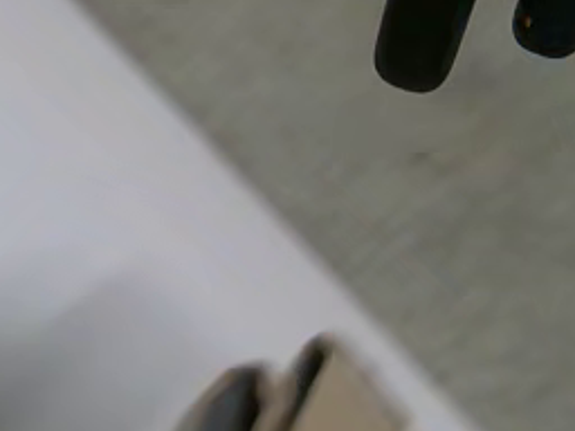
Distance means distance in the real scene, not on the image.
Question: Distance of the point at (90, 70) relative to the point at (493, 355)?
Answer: 34.7 cm or so.

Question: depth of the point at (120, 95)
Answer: 59.0 cm, roughly.

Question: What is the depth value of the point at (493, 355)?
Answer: Its depth is about 65.2 cm.

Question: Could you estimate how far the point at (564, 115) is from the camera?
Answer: It's about 59.6 cm away.

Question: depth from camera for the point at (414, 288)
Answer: Approximately 65.1 cm.

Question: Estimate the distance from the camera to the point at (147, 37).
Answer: Looks like 64.2 cm.

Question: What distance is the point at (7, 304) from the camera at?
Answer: The depth is 35.7 cm.

